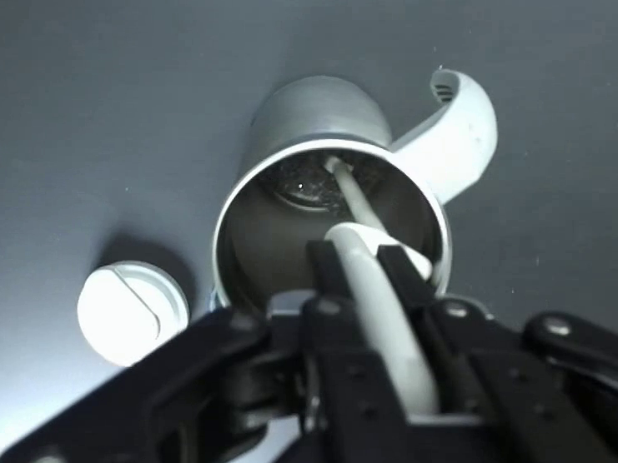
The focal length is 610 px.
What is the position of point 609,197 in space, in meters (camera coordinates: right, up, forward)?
(0.208, 0.024, 0.451)

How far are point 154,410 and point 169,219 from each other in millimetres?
373

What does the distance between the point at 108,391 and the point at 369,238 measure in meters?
0.10

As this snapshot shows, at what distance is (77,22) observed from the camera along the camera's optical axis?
40.9cm

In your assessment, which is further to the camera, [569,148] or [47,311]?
[47,311]

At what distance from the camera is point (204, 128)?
1.422 feet

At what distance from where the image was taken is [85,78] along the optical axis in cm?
42.2

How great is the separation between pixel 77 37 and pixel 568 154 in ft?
1.15

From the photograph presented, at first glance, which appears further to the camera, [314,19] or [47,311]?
[47,311]

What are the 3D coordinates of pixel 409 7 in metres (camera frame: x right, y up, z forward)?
(0.065, 0.148, 0.408)

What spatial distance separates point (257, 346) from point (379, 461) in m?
0.04

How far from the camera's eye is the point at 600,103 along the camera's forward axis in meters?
0.43

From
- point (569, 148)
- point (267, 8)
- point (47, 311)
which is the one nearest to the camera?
point (267, 8)

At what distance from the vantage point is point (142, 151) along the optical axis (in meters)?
0.44

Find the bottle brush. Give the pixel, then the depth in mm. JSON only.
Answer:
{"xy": [389, 321], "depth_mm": 133}

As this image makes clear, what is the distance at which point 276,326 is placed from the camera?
13.0 cm

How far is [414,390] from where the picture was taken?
4.62 inches

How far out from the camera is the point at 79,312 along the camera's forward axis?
0.47 metres
